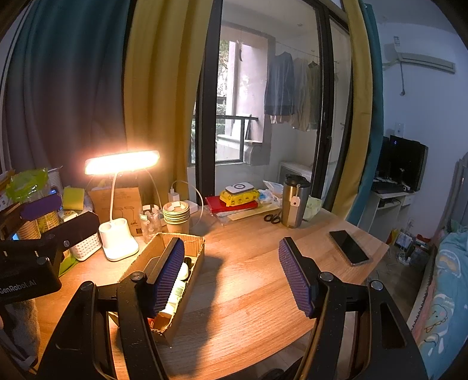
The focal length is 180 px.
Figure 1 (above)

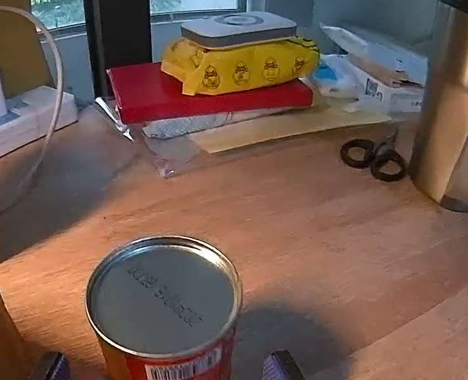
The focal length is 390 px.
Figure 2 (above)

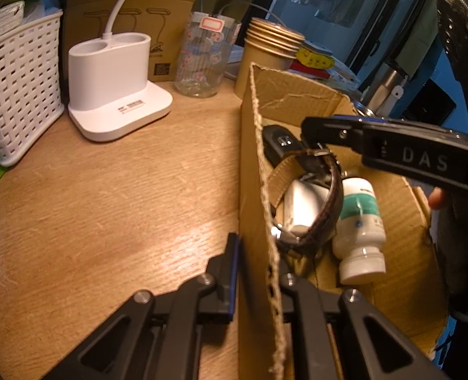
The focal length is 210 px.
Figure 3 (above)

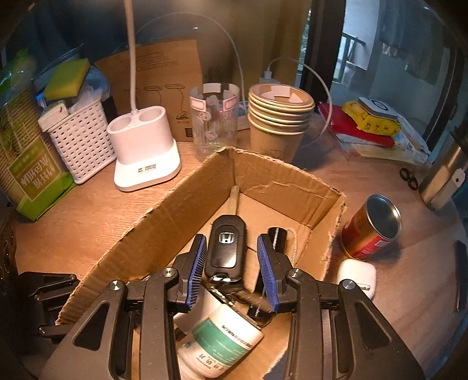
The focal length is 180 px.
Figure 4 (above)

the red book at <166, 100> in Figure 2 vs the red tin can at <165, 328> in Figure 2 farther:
red book
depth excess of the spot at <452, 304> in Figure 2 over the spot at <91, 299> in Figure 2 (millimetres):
86
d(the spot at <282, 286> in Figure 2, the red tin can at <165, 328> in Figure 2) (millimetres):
107
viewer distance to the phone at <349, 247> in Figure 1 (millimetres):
461
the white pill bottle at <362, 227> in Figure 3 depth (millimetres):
116
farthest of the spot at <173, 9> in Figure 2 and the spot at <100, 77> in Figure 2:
spot at <173, 9> in Figure 2
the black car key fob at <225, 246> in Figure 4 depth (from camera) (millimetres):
161
